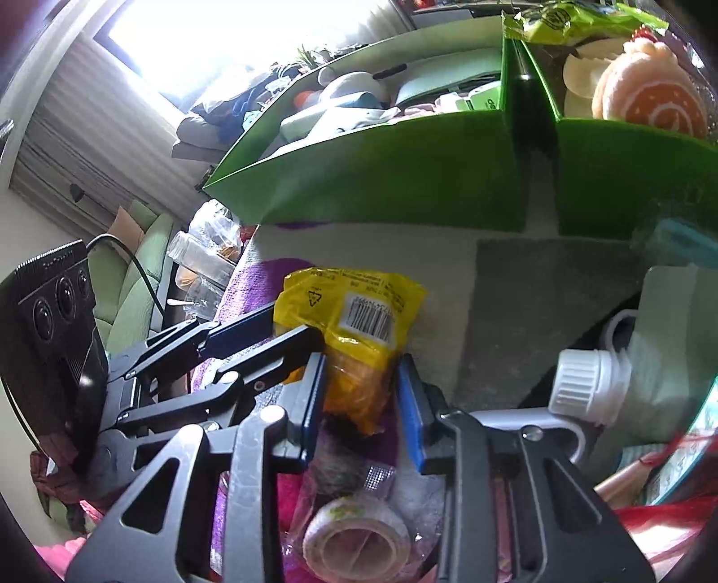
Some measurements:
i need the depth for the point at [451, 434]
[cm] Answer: 7
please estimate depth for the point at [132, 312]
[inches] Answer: 49
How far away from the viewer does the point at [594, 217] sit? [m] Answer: 0.10
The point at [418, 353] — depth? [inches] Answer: 5
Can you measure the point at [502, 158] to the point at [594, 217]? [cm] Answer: 6
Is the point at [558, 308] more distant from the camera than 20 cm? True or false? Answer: false
